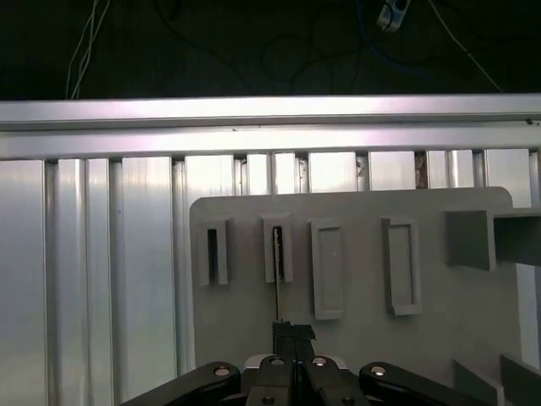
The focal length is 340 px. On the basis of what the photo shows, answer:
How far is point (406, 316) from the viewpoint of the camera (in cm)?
21.0

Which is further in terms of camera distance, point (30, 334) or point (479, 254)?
point (30, 334)

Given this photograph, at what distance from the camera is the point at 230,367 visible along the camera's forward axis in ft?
0.360

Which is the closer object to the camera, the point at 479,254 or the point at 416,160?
the point at 479,254

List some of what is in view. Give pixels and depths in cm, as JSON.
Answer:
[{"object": "grey tray", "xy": [473, 313], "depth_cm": 21.2}]

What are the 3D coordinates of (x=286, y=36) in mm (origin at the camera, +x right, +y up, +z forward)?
(57, 550, 1070)

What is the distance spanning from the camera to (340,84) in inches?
42.22

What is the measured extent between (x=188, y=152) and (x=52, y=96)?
1074 mm

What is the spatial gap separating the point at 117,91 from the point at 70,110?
949mm

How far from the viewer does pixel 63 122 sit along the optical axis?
0.211m

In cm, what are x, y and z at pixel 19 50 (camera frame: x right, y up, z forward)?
(-78.4, 49.4, 103.8)

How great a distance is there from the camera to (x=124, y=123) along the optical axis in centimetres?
21.4

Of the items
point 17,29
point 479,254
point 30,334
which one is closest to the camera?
point 479,254

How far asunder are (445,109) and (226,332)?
20.4 cm

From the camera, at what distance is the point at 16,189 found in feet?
0.692

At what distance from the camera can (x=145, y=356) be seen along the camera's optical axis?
0.692ft

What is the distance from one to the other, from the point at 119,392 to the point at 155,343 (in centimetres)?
3.8

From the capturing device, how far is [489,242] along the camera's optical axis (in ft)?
0.577
